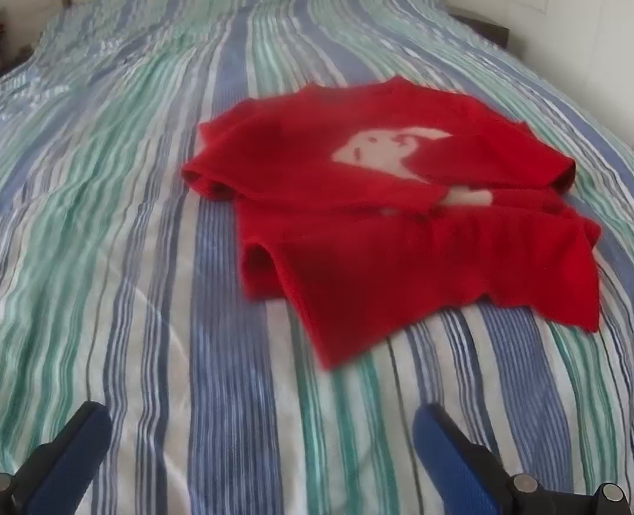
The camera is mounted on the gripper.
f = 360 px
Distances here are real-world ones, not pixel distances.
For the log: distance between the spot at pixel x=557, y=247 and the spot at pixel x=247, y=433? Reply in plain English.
Going straight from the spot at pixel x=557, y=247 to the spot at pixel x=247, y=433 covers 30.4 cm.
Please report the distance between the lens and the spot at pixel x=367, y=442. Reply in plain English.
The spot at pixel x=367, y=442 appears at a camera distance of 18.2 cm.
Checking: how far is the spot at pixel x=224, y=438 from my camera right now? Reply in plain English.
From where the picture was taken, the spot at pixel x=224, y=438 is about 17.8 cm away.
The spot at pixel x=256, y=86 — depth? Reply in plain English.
The spot at pixel x=256, y=86 is at a depth of 48.4 cm.
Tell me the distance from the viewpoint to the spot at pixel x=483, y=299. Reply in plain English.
From the viewpoint of this photo, the spot at pixel x=483, y=299 is 25.2 cm away.
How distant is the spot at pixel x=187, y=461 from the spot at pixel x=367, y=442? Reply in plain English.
The distance separating the spot at pixel x=367, y=442 and the spot at pixel x=187, y=461 is roughly 10.1 cm.
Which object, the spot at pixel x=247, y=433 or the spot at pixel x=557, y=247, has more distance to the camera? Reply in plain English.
Comparing the spot at pixel x=557, y=247 and the spot at pixel x=247, y=433, the more distant object is the spot at pixel x=557, y=247.
